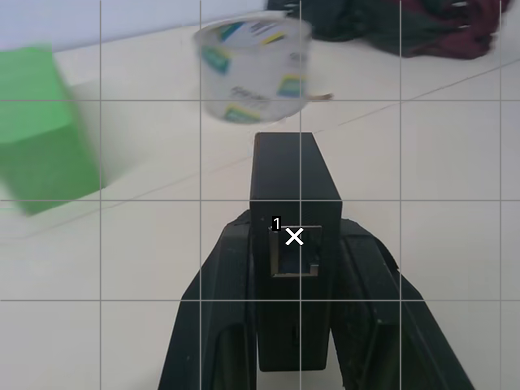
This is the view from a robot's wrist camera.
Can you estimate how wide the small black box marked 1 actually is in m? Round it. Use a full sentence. The span of the small black box marked 1 from edge to edge is 0.02 m.
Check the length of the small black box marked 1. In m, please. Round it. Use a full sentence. The overall length of the small black box marked 1 works out to 0.07 m.
